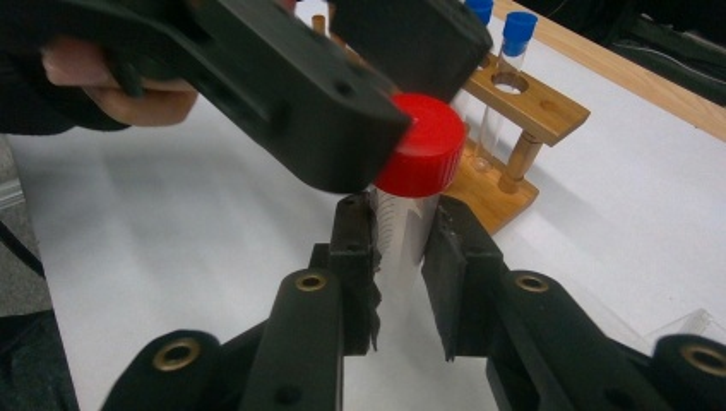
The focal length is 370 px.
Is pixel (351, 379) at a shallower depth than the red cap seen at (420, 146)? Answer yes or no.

No.

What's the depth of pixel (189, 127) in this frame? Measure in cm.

31.0

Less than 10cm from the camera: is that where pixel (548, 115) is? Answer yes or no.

No.

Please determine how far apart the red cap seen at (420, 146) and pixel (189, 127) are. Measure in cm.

29.9

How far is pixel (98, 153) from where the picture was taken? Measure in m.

0.288

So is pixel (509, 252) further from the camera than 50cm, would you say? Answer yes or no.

No.

